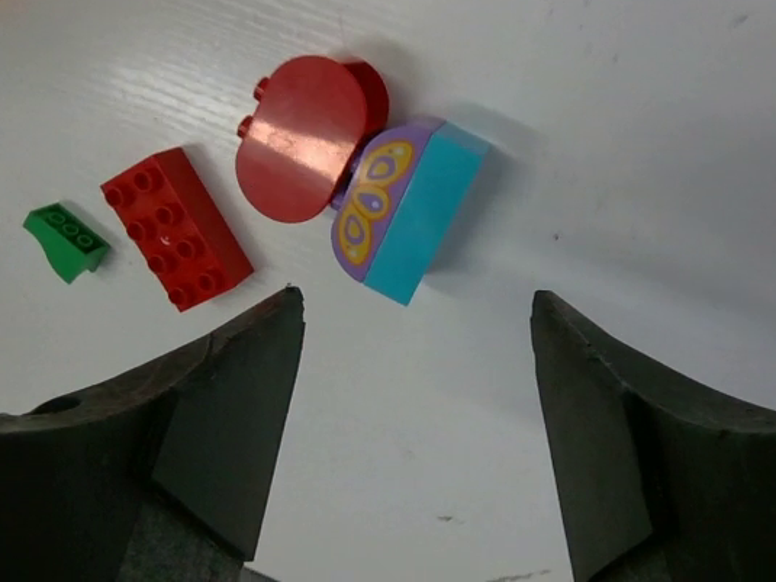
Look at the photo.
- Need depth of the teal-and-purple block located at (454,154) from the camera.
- 194 mm.
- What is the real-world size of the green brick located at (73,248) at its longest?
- 36 mm.
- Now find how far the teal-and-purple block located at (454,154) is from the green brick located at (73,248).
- 182 mm.
